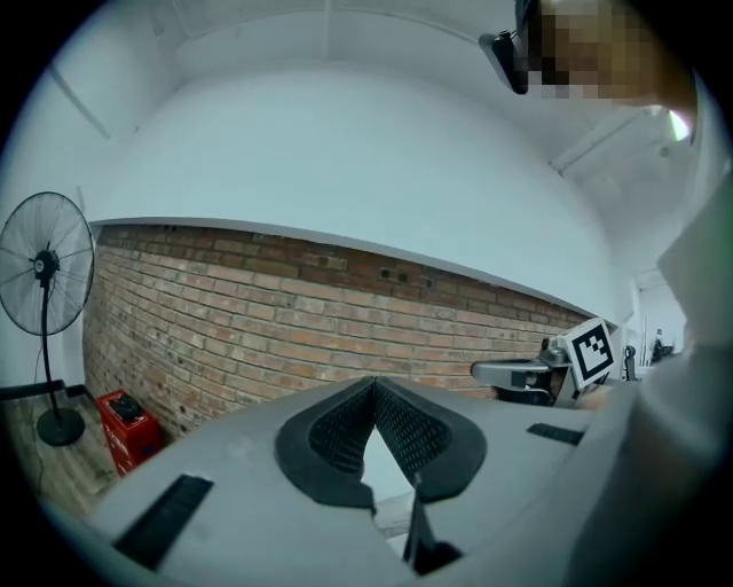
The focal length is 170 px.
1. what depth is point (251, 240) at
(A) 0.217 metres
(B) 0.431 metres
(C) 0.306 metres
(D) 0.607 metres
(D) 0.607 metres
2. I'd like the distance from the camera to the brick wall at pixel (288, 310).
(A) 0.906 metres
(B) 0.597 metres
(B) 0.597 metres
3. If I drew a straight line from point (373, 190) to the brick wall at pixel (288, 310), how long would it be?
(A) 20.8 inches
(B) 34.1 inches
(A) 20.8 inches
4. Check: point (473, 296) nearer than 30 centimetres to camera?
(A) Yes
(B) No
(B) No
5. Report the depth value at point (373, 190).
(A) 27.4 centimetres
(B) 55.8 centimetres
(B) 55.8 centimetres
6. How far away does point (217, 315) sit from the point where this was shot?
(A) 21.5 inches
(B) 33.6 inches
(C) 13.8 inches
(A) 21.5 inches
